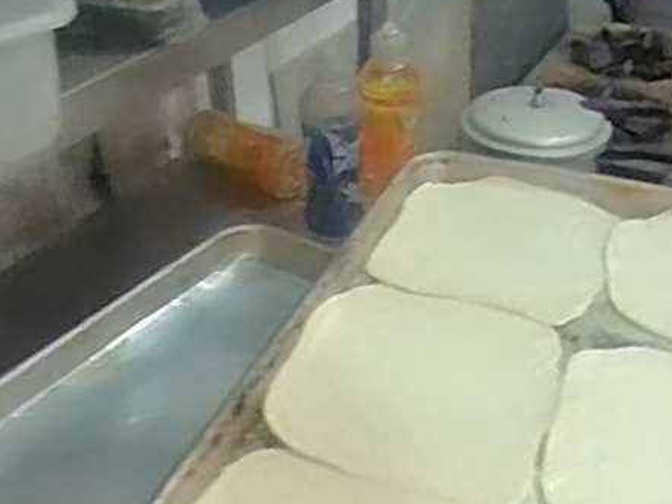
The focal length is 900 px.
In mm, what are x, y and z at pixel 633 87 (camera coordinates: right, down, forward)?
(770, -426, 2340)

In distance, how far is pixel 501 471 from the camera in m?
0.549

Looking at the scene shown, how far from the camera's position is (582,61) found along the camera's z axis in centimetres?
240.5

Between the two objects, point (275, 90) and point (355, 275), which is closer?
point (355, 275)

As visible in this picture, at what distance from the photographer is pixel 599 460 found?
1.795ft

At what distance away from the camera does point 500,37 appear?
2.218m

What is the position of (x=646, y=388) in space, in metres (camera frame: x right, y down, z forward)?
(0.204, 0.090, 0.593)

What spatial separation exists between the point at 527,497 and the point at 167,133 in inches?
32.35

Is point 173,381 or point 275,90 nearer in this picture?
point 173,381

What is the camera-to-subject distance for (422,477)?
54.6 centimetres

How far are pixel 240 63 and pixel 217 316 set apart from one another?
0.753m

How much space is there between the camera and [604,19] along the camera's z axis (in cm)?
276.0

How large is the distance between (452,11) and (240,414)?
152.1cm

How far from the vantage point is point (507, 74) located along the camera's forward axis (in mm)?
2303

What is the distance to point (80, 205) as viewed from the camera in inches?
43.58

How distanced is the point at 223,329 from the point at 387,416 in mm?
216

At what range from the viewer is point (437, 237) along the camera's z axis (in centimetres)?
76.5

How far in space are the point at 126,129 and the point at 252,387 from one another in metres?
0.664

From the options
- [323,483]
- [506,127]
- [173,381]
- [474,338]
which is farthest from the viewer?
[506,127]

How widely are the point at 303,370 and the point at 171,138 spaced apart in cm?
66.8

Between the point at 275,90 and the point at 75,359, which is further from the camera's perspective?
the point at 275,90

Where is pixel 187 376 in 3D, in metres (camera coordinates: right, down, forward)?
(-0.122, 0.102, 0.731)

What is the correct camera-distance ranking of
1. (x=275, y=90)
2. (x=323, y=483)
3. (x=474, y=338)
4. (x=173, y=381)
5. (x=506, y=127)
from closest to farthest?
(x=323, y=483) → (x=474, y=338) → (x=173, y=381) → (x=275, y=90) → (x=506, y=127)
